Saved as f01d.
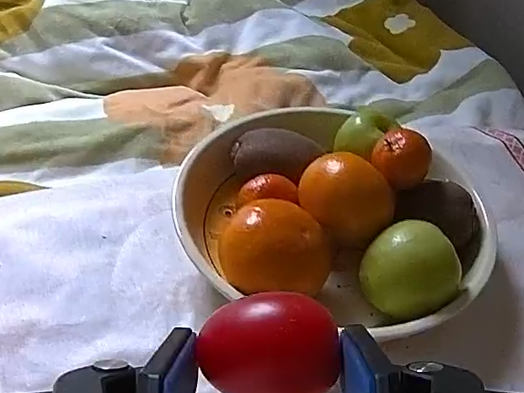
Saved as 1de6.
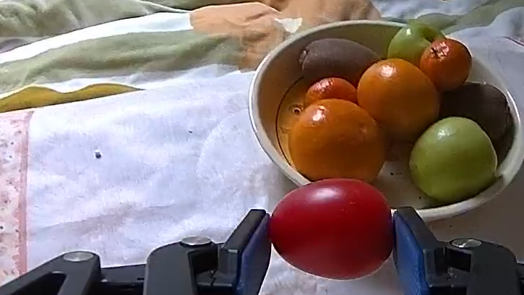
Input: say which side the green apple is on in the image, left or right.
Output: right
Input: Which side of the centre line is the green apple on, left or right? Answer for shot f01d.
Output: right
